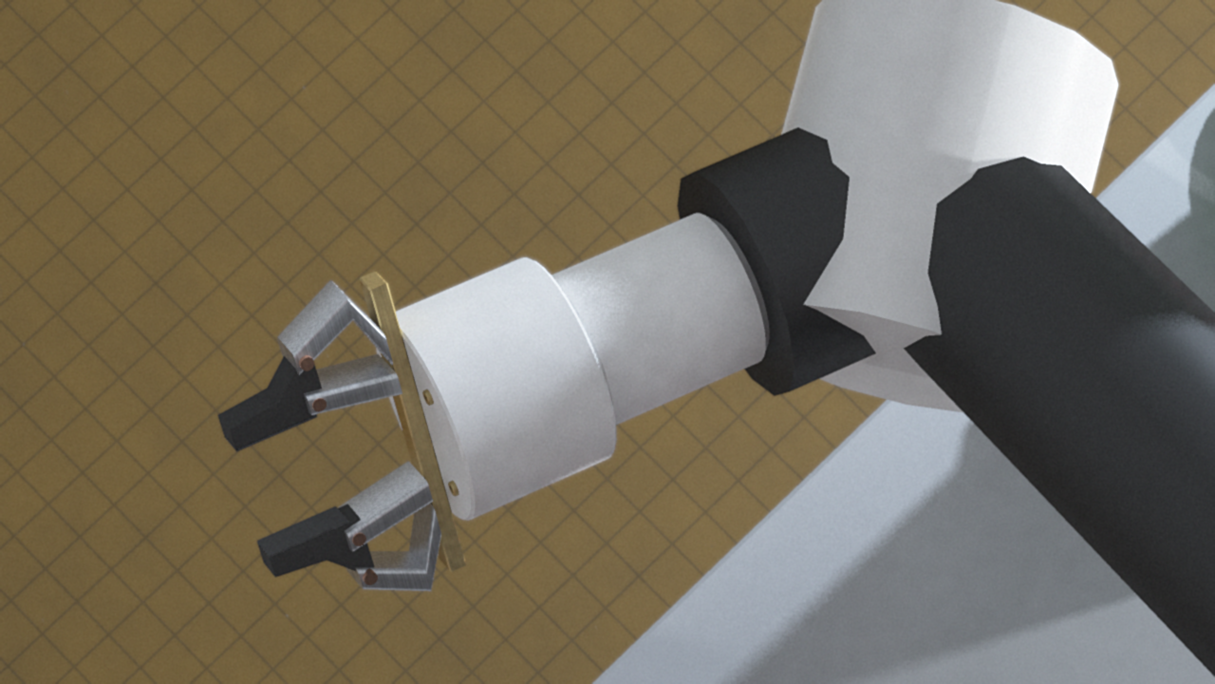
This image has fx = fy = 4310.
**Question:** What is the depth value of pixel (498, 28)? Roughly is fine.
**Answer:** Approx. 2.6 metres

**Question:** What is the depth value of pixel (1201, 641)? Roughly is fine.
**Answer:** Approx. 1.2 metres

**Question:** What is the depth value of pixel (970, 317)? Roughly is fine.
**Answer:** Approx. 1.3 metres

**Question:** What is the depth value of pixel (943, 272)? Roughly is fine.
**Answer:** Approx. 1.3 metres

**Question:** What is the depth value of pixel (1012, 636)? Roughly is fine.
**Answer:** Approx. 1.7 metres

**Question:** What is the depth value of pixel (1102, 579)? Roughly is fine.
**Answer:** Approx. 1.7 metres

